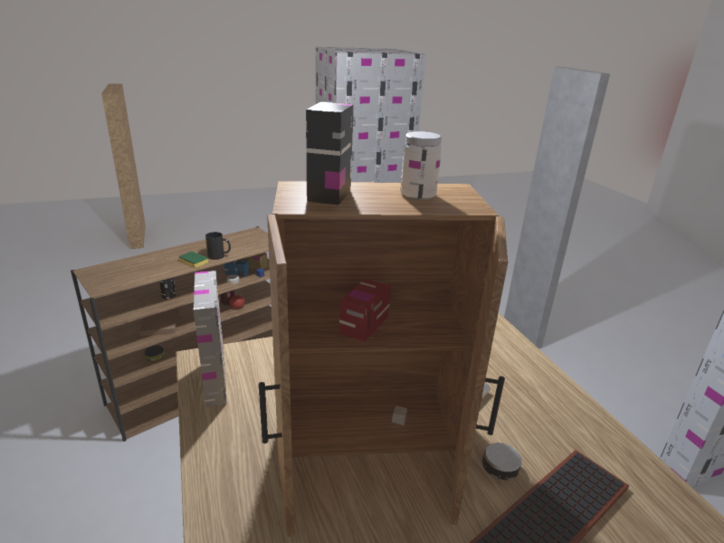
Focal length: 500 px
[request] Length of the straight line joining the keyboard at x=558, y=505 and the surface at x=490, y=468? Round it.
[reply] around 0.15 m
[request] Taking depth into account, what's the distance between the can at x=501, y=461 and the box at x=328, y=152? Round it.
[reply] around 0.78 m
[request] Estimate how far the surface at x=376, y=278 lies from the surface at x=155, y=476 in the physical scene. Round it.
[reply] around 1.52 m
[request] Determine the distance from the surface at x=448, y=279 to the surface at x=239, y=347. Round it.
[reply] around 0.70 m
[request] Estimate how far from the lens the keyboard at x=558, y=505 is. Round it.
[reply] around 1.05 m
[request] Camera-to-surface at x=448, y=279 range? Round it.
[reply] around 1.20 m
